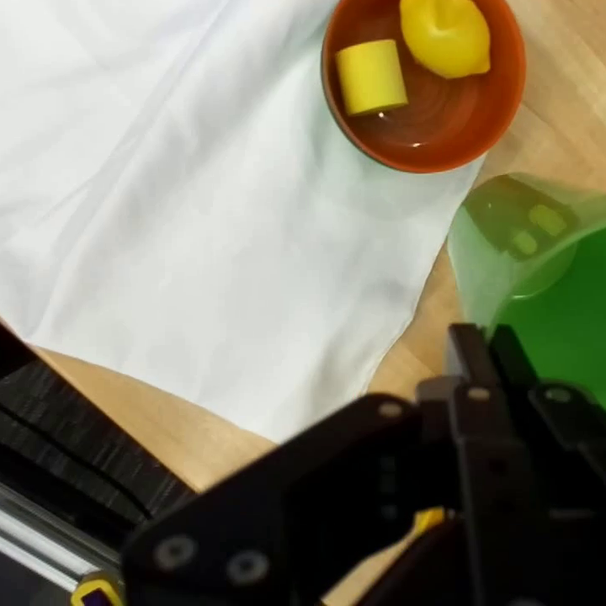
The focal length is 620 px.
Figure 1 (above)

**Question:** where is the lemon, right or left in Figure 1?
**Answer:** right

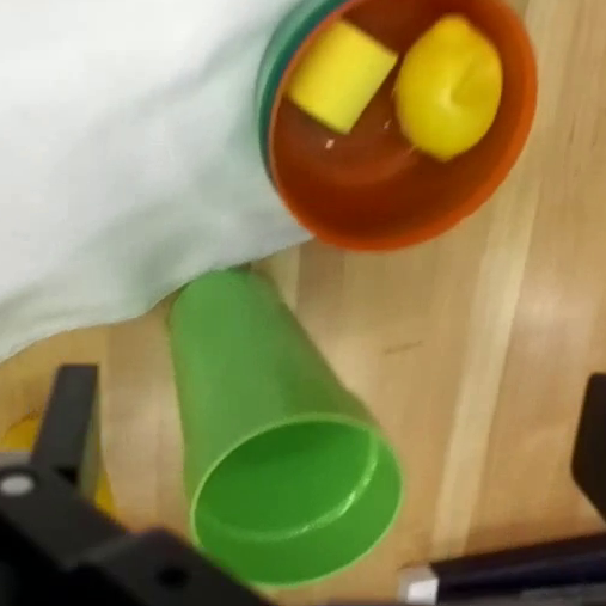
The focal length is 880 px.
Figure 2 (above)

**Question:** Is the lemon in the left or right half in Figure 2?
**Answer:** right

